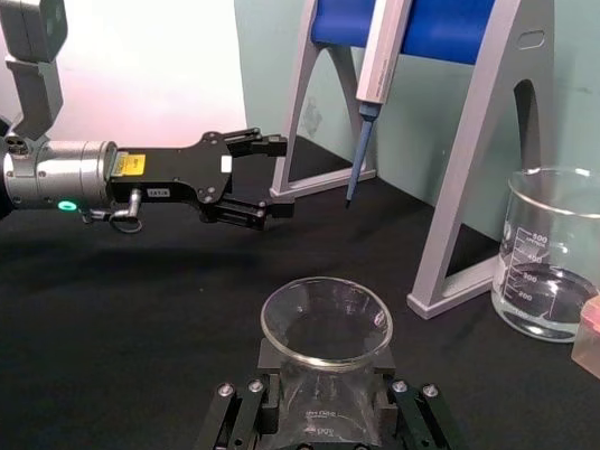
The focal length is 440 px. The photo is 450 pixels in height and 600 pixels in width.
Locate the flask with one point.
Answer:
[325,330]

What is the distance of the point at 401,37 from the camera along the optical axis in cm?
38.0

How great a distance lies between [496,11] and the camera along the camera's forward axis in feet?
0.981

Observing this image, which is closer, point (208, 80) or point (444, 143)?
point (444, 143)

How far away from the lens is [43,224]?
56.6cm

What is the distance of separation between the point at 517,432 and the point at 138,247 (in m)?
0.407

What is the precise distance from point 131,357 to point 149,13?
0.812 metres

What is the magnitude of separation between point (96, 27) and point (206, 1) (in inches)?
9.28

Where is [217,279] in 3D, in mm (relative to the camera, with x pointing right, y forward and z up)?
(-82, 444, -54)

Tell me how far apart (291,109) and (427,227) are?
0.728ft

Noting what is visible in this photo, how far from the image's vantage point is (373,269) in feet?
1.476

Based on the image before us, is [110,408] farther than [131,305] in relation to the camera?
No

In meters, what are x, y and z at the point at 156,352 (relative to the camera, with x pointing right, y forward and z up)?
(-0.117, 0.360, -0.103)

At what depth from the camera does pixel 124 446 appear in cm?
28.7

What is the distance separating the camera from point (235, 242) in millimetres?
507

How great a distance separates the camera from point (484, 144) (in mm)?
328

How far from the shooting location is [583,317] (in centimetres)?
31.4

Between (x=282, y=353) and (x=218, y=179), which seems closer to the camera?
(x=282, y=353)
